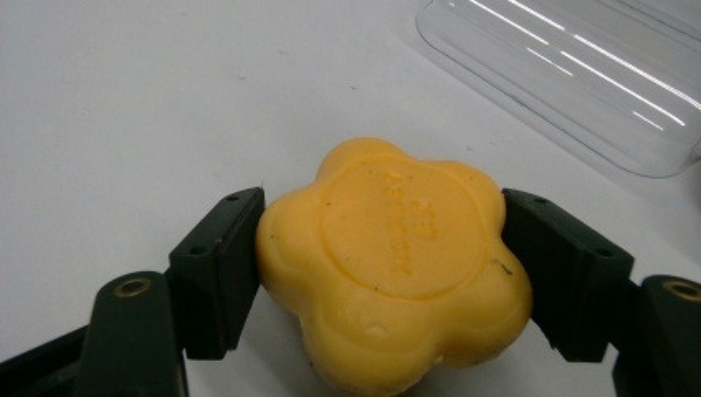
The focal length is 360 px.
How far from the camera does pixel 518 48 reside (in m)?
0.164

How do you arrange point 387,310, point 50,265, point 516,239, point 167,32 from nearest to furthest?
point 387,310, point 516,239, point 50,265, point 167,32

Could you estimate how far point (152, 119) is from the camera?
14.0 cm

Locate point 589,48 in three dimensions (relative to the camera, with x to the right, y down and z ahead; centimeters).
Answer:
(11.1, -6.9, 16.5)

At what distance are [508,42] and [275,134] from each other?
116 mm

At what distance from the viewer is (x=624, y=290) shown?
0.065 m

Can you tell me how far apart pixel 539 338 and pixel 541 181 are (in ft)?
0.186

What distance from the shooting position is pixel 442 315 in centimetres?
6.2

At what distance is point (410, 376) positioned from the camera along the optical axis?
60 millimetres

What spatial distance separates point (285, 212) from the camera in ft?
0.229

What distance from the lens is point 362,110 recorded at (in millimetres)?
145

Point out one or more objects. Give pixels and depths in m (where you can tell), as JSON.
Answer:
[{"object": "clear plastic lid", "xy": [571, 75]}, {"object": "yellow flower-shaped soap", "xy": [394, 265], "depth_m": 0.064}, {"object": "white desk", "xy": [124, 100], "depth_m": 0.144}]

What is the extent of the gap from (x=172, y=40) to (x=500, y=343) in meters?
0.172

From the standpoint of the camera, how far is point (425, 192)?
0.070 meters

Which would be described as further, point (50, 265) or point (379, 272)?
point (50, 265)

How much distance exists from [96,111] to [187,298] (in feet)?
0.380

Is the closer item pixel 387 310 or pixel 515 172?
pixel 387 310

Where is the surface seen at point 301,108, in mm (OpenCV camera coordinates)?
(-19, -36, 145)
